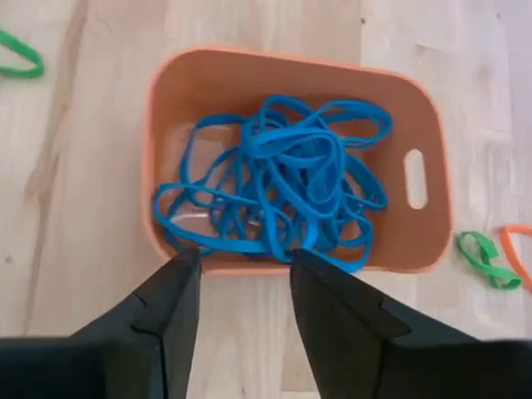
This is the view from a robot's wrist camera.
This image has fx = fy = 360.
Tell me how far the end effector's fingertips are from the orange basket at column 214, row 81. 108 millimetres
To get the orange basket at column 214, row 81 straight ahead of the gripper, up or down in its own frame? up
